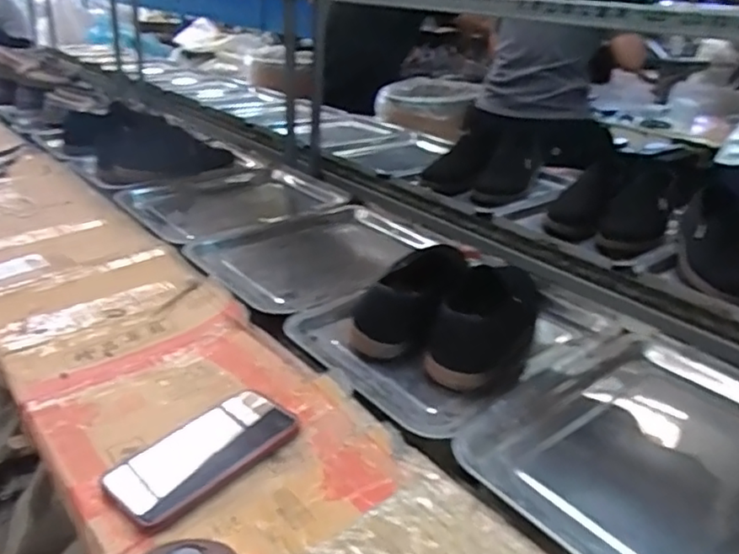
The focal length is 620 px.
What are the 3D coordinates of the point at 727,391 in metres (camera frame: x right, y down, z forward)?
(0.409, 0.131, 0.730)

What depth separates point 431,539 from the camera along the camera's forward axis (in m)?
0.51

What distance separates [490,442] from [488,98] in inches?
76.77

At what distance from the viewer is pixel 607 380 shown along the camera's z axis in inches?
28.18

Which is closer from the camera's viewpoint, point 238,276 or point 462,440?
point 462,440

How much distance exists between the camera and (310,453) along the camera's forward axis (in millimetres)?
580

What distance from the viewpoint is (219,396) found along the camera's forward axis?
648mm

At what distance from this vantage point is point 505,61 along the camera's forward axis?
2209 mm

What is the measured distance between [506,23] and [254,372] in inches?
76.15

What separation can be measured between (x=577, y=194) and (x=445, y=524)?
0.91 metres

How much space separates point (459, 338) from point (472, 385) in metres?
0.05

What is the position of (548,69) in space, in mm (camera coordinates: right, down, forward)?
(601, -701, 2090)

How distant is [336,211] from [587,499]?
719mm

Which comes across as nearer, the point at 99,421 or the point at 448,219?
the point at 99,421

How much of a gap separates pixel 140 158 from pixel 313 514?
50.89 inches

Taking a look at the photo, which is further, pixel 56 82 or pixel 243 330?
pixel 56 82

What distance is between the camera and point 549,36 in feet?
6.70

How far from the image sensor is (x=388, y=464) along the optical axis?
572 mm

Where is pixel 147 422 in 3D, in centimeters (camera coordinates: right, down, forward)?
(-21.7, 14.1, 60.9)

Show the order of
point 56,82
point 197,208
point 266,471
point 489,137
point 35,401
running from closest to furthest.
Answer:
1. point 266,471
2. point 35,401
3. point 197,208
4. point 489,137
5. point 56,82

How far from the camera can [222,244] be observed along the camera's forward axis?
100.4cm

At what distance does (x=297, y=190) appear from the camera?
1.34 m

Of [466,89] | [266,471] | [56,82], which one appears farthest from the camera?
[466,89]
